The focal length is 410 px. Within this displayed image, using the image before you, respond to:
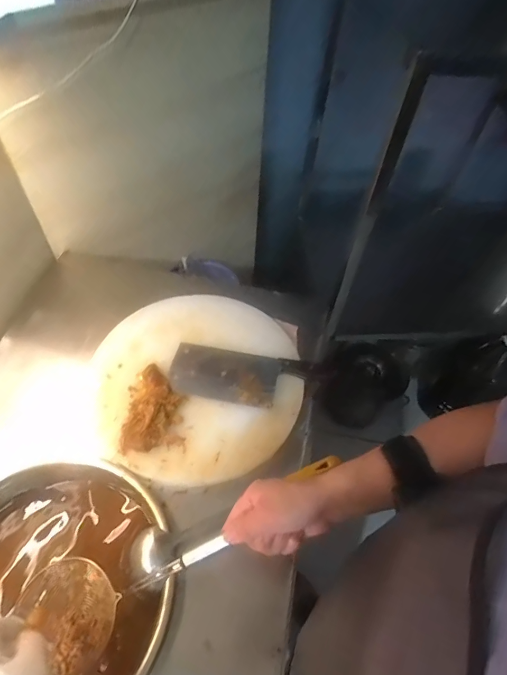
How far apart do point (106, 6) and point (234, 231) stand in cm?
83.7

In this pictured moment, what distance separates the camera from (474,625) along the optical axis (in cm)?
22.2

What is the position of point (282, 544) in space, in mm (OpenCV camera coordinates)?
(32, 226, 437)

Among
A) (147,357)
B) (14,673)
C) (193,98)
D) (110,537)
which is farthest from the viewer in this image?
(193,98)

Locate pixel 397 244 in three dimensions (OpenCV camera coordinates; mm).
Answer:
(534, -342, 1521)

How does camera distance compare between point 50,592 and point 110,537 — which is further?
point 110,537

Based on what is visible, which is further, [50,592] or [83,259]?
[83,259]

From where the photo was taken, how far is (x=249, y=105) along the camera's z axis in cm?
111.5

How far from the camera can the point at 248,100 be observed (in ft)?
3.603

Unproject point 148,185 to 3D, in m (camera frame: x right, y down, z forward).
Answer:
(-0.343, -0.494, 1.328)

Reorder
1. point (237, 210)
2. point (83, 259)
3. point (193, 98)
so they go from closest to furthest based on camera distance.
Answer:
1. point (83, 259)
2. point (193, 98)
3. point (237, 210)

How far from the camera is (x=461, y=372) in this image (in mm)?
1515

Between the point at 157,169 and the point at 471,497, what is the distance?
4.228 feet

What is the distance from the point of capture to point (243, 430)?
0.649 m

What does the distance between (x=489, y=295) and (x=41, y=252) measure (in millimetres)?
1545

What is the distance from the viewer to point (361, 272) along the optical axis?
162.2cm

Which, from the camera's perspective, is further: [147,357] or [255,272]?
[255,272]

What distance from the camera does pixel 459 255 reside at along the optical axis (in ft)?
4.673

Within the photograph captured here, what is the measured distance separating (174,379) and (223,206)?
2.833 feet

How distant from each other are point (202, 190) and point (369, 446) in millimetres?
1123

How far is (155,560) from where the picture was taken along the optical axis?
530 millimetres

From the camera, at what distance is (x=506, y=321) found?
110.5 cm

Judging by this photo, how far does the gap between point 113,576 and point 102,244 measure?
1125 millimetres
